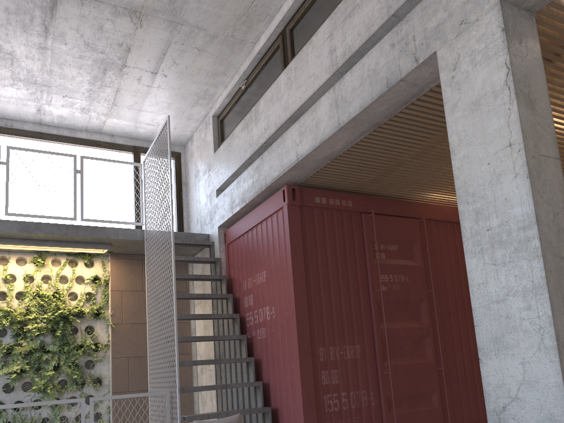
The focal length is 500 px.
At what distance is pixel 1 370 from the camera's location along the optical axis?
6443mm

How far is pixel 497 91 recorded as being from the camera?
3152mm

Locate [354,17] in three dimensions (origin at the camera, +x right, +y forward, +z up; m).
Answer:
(0.63, 4.62, 1.67)

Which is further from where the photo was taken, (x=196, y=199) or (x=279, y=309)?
(x=196, y=199)

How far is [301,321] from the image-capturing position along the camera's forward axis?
5.26 metres

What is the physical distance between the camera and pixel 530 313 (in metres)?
2.74

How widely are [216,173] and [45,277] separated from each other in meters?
3.00

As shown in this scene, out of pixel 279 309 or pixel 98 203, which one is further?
pixel 98 203

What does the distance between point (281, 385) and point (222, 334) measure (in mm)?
1582

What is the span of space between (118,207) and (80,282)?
4.39ft

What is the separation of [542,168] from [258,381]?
166 inches

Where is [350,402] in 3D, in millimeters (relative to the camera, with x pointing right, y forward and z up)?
(754, 5258, -2097)

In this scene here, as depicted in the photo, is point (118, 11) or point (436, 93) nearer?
point (436, 93)

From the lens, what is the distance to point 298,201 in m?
5.71

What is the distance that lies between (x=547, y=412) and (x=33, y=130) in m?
7.76

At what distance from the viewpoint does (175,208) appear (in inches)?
336

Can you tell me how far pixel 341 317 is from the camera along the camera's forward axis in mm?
5551

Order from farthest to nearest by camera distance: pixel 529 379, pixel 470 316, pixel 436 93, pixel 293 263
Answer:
pixel 470 316 → pixel 293 263 → pixel 436 93 → pixel 529 379

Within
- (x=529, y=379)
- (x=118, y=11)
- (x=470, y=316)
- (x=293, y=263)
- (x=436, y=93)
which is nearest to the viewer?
(x=529, y=379)

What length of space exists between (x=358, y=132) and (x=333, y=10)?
4.09ft

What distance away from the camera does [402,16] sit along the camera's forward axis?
4188 mm

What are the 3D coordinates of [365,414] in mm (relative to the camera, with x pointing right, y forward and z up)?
(941, 5300, -2254)

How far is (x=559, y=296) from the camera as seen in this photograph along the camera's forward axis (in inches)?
107
